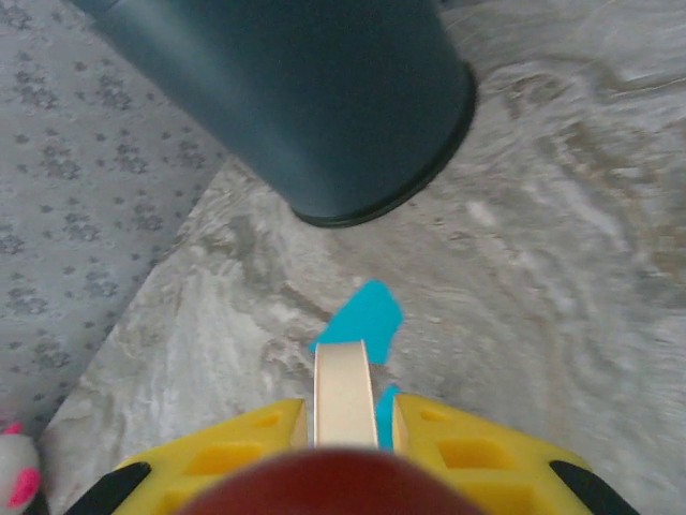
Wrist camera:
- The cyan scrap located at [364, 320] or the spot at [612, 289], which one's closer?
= spot at [612, 289]
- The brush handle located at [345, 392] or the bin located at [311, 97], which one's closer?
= brush handle
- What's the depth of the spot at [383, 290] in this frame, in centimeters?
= 34
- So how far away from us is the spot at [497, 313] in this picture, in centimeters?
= 27
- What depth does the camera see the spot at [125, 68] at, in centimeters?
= 56
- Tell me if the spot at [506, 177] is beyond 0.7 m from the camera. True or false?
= False
